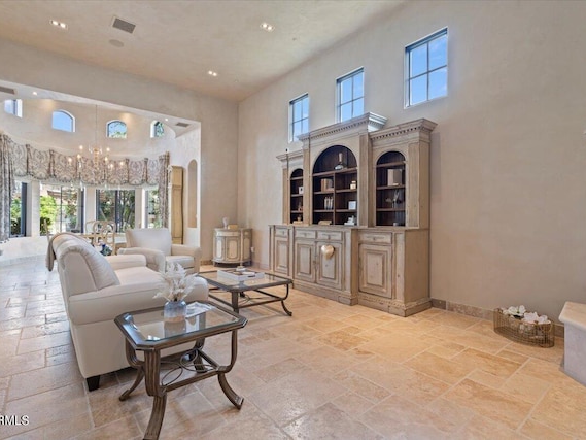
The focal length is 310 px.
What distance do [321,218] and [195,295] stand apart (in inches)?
133

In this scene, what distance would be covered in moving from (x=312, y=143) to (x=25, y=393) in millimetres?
4441

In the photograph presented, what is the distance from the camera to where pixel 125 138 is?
10.4 metres

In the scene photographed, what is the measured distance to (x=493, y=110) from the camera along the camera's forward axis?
3.54 metres

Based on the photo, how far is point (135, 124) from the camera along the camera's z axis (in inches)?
412

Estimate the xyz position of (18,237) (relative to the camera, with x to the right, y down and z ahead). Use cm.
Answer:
(-721, 46, 781)

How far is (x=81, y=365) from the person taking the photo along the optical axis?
2031 millimetres

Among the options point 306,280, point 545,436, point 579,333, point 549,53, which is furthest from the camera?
point 306,280

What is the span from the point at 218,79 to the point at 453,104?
4772 mm

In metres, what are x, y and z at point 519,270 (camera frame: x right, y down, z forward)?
(2.45, 0.55, 3.39)

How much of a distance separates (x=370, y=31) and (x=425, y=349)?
4580 mm

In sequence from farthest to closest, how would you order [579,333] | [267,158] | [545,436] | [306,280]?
1. [267,158]
2. [306,280]
3. [579,333]
4. [545,436]

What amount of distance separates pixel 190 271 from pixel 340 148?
3286 millimetres

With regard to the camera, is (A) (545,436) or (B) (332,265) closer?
(A) (545,436)

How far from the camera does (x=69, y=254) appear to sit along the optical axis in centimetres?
207

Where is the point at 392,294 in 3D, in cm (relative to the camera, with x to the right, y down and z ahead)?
(124, 92, 386)

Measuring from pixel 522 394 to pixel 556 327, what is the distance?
146cm

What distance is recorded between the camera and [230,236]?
691 centimetres

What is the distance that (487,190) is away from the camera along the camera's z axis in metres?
3.60

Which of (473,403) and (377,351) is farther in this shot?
(377,351)

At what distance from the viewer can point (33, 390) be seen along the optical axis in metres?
2.03

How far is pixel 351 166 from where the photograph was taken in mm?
4940
